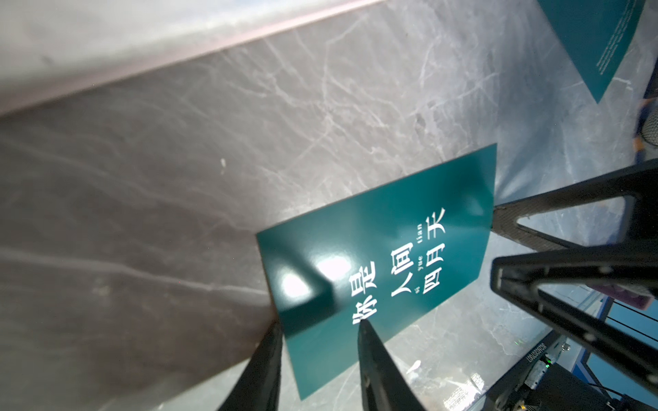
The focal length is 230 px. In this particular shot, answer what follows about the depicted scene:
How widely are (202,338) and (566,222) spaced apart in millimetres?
321

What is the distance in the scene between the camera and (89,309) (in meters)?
0.063

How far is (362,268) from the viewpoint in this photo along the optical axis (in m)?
0.108

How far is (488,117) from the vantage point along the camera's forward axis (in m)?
0.123

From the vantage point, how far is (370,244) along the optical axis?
0.106m

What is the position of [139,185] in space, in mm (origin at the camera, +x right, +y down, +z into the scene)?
(-48, -4, 60)

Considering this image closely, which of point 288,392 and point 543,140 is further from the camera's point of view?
point 543,140

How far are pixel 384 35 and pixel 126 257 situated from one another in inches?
4.11

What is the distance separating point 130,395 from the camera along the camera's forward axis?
0.074 metres

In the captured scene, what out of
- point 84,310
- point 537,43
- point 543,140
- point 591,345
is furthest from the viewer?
point 543,140

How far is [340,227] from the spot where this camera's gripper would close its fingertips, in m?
0.041

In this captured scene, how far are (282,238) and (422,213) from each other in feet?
0.242

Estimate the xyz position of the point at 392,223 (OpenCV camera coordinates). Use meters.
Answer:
(0.033, 0.009, 0.109)

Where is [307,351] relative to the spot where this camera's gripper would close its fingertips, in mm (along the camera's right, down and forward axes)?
(-7, 14, 11)

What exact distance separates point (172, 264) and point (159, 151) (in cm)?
3.2

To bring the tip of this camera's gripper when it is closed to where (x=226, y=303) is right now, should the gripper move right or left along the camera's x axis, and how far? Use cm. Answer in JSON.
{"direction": "left", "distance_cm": 3.4}

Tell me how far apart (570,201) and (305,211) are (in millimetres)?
157

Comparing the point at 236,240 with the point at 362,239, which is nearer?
the point at 236,240

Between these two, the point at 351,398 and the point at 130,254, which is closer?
the point at 130,254

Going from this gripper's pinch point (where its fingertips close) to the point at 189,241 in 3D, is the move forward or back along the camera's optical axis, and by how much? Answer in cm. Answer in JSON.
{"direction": "back", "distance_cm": 2.5}

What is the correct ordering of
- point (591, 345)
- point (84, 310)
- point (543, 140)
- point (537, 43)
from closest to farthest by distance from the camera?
point (84, 310) < point (591, 345) < point (537, 43) < point (543, 140)

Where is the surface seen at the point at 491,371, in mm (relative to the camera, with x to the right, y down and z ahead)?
(184, 172, 249)

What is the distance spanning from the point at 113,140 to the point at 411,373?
201mm

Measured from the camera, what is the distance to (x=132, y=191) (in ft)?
0.197

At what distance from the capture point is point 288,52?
6.8 centimetres

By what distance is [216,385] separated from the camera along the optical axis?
8.9 centimetres

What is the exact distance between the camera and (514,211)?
0.147 meters
